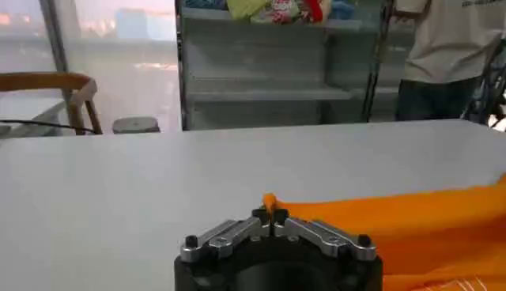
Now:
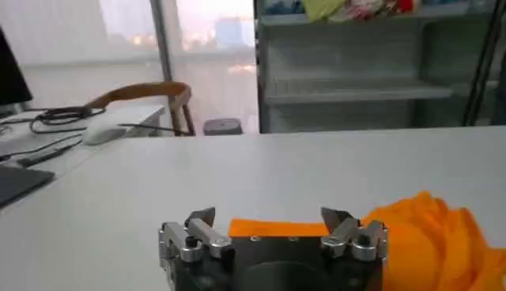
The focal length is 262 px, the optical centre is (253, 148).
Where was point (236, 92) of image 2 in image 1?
[150, 88]
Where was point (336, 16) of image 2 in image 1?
[257, 17]
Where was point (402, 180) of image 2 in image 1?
[343, 170]
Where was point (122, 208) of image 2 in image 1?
[27, 230]
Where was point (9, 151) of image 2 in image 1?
out of view
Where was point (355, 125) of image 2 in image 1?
[273, 124]
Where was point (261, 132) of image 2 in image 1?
[184, 129]
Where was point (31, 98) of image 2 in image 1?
out of view
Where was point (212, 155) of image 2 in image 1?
[144, 155]
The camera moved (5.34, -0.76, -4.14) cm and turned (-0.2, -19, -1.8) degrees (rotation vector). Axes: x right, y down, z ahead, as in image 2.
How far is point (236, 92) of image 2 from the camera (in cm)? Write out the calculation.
Match in image 1: (150, 88)
Lens distortion: small
With the camera's turn undone = (150, 88) rotated by (0.2, 19, 1.8) degrees = (243, 89)
Parallax in x = 243 - 236 = 7 px, too small to triangulate
Depth by eye: about 188.6 cm
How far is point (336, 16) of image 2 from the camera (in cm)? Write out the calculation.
Match in image 1: (257, 17)
Lens distortion: small
With the camera's turn undone = (257, 17) rotated by (0.2, 19, 1.8) degrees = (352, 9)
Parallax in x = 352 - 336 = 16 px
Pixels from centre = 352 - 253 = 99 px
Depth = (focal length * move right - pixels from centre * move ahead) / parallax = (262 * 5.34 - 99 * (-4.14)) / 16 = (1399.08 - (-409.86)) / 16 = 1808.94 / 16 = 113.1 cm
